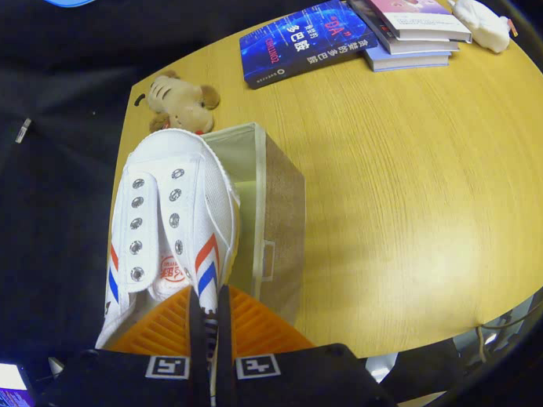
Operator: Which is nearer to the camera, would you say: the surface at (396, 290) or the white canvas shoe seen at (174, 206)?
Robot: Looks like the white canvas shoe seen at (174, 206).
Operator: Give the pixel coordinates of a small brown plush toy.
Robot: (180, 103)
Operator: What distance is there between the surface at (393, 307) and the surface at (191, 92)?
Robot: It comes to 565 mm.
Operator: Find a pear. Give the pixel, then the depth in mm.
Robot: The camera can't see the pear from here.
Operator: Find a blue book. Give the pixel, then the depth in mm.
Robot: (306, 40), 389 mm
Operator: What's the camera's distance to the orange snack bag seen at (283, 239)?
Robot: I don't see any orange snack bag in this image.
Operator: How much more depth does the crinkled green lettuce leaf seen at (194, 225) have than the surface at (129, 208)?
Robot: I can't see the crinkled green lettuce leaf here.
